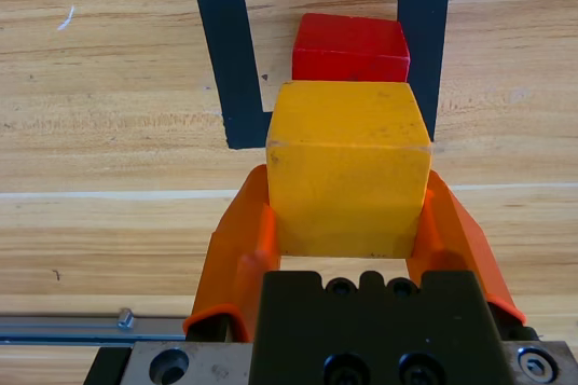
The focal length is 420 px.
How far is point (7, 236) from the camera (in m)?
0.262
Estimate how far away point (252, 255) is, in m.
0.101
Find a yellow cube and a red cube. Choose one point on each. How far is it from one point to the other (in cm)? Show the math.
Yellow cube: at (346, 163), depth ~ 11.1 cm
Red cube: at (352, 49), depth ~ 14.4 cm
Gap in the image plane ~ 3.8 cm
Depth gap = 14.4 - 11.1 = 3.3 cm
Distance = sqrt(gap in the image plane**2 + depth gap**2) = sqrt(3.8**2 + 3.3**2) = 5.0 cm
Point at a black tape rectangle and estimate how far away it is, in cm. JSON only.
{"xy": [220, 51], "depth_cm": 18.6}
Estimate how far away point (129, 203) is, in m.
0.241
